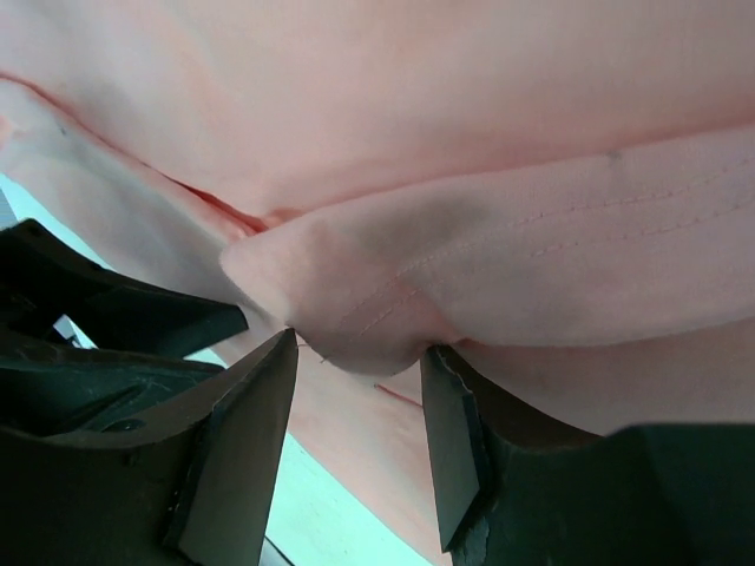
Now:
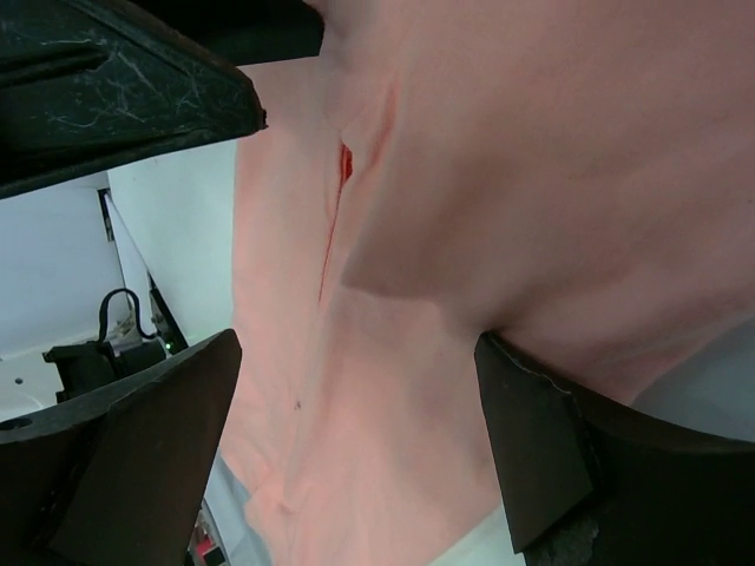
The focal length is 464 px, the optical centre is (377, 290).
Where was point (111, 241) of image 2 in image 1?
hidden
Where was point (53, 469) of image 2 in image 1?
on the gripper
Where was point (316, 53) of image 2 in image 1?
moved
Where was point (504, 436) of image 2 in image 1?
on the gripper
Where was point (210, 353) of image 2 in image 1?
on the gripper
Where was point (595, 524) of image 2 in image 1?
on the gripper
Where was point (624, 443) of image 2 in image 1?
on the gripper
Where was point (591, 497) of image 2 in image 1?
on the gripper
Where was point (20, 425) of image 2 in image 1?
on the gripper
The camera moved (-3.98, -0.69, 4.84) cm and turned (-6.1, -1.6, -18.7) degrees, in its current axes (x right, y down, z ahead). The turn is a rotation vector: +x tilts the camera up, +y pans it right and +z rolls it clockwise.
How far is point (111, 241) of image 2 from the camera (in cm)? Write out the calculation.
Same point in image 1: hidden, so can't triangulate
Estimated depth ~ 77.4 cm
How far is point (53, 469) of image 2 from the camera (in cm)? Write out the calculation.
Same point in image 1: it moves with the camera, so can't triangulate
Estimated depth ~ 6.4 cm
